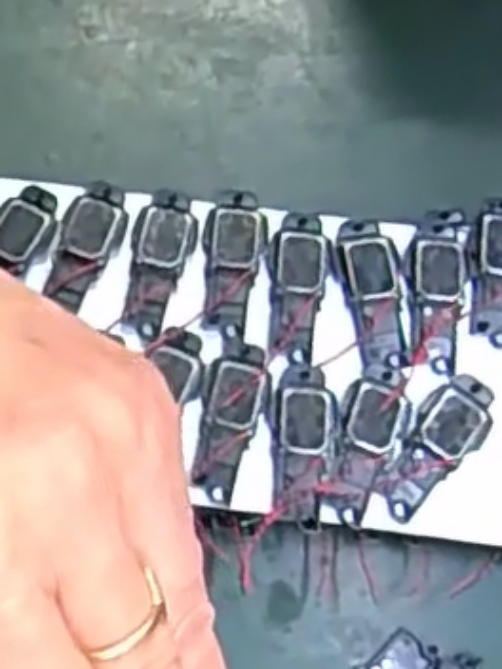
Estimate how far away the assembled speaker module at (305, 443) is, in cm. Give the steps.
Edge pixels: (308, 364), (301, 522)
Physical size ≈ 3.9 cm
Size in the image = √((308 − 301)² + (522 − 364)²) = 158 px
Focal length ≈ 1090 px
Depth = focal length × physical size / size in the image = 1090 × 3.9 / 158 = 26.9 cm
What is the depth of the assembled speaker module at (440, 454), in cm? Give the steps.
Edge pixels: (488, 387), (382, 495)
Physical size ≈ 3.8 cm
Size in the image = √((488 − 382)² + (495 − 387)²) = 151 px
Depth = focal length × physical size / size in the image = 1090 × 3.8 / 151 = 27.4 cm
